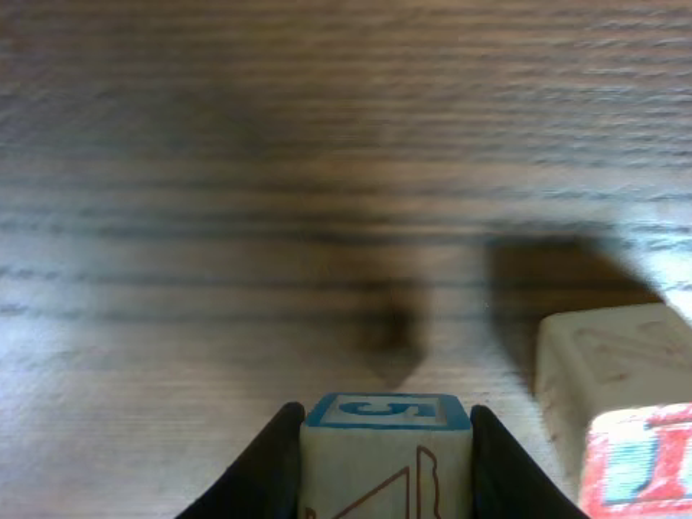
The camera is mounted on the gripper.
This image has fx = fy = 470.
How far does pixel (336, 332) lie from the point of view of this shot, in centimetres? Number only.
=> 11.0
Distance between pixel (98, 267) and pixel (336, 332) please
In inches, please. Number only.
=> 2.1
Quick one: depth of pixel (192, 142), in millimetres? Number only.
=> 92
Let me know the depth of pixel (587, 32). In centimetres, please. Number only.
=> 7.8
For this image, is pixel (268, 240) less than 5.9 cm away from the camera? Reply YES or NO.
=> NO
